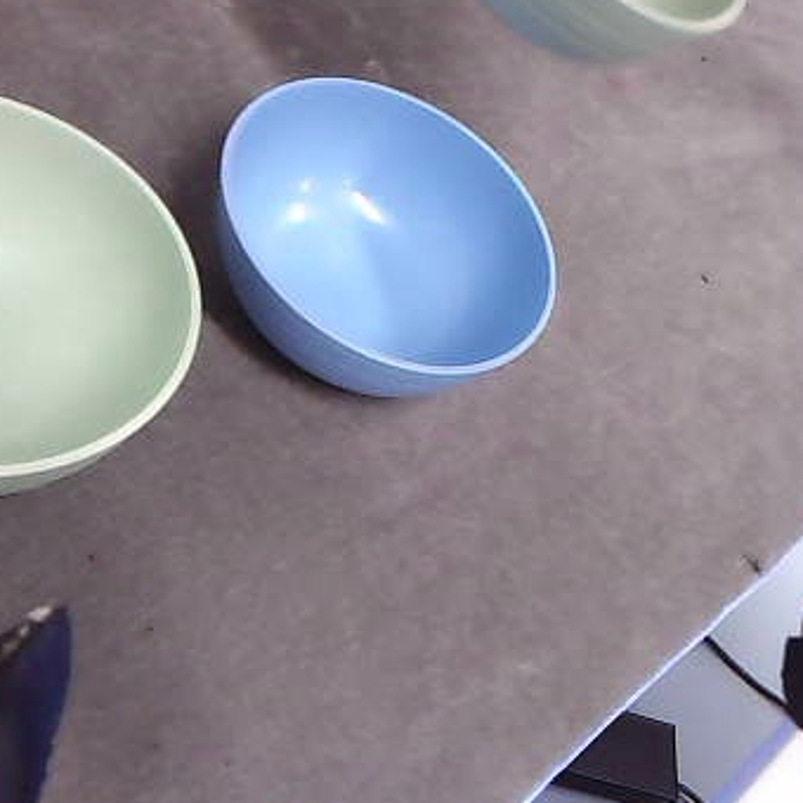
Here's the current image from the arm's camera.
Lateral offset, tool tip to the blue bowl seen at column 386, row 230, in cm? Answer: 2.1cm left
